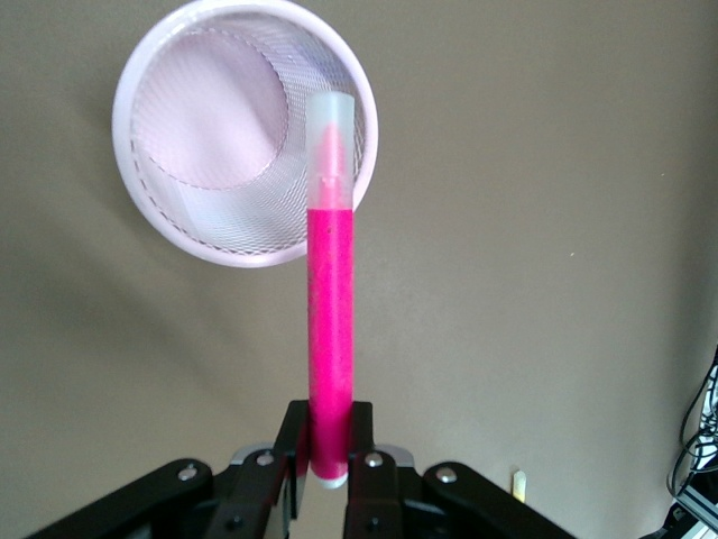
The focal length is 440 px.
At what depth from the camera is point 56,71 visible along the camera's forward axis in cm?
19.0

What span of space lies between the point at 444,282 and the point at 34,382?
28.3cm

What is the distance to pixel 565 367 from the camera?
51.7cm

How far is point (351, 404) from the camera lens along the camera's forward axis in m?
0.147

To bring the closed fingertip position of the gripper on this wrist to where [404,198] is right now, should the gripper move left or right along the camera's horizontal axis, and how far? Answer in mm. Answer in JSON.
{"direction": "right", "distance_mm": 41}

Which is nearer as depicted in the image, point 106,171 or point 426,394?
point 106,171

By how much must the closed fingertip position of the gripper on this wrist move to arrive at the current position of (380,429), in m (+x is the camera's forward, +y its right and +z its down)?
(0.237, 0.028, 0.086)

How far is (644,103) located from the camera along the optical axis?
0.385 metres

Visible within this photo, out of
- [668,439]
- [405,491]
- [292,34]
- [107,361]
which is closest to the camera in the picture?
[405,491]

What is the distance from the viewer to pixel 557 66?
0.321 metres

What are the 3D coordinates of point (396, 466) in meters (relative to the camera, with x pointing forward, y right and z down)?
(0.116, 0.009, 0.052)

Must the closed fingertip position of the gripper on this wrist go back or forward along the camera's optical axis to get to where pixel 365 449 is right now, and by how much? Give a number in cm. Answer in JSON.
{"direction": "back", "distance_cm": 4.0}

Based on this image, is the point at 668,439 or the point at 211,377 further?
the point at 668,439

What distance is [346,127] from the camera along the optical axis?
12.7 cm

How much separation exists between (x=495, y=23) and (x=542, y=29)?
44 millimetres

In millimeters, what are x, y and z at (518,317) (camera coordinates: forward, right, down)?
(429, 155, 45)

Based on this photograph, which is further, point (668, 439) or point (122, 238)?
point (668, 439)

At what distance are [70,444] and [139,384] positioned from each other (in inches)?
2.12

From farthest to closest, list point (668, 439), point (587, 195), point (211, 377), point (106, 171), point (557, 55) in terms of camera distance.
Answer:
point (668, 439)
point (587, 195)
point (557, 55)
point (211, 377)
point (106, 171)

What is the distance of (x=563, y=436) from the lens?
59.7 cm

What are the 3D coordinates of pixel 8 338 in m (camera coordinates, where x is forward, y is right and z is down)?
(0.225, -0.185, 0.035)

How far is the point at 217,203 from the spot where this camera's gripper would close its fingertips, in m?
0.125

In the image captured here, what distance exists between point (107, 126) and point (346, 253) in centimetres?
15.4

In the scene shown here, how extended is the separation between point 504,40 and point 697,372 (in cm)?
74.4

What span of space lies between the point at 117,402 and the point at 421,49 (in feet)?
0.945

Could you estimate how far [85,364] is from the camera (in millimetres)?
249

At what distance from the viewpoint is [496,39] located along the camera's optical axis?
0.943 ft
